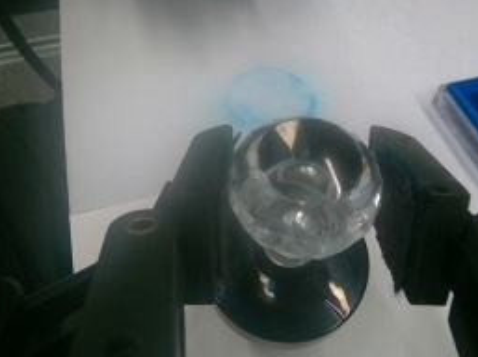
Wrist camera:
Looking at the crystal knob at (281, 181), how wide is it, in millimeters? 34 mm
